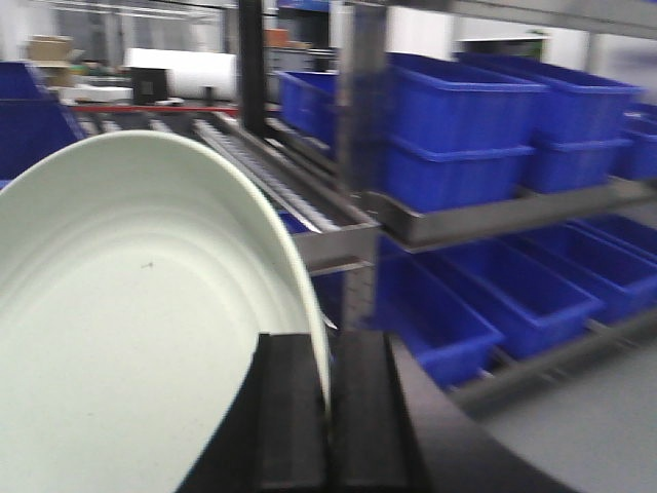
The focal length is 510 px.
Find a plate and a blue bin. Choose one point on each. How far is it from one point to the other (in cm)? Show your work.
Plate: at (149, 264), depth ~ 18.4 cm
Blue bin: at (453, 107), depth ~ 108.0 cm
Offset across the image ~ 42.8 cm
Depth offset = 108.0 - 18.4 = 89.6 cm
Total distance = sqrt(offset across the image**2 + depth offset**2) = sqrt(42.8**2 + 89.6**2) = 99.3 cm
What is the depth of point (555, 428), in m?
1.405
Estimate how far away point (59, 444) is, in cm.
17.7
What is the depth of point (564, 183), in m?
1.387
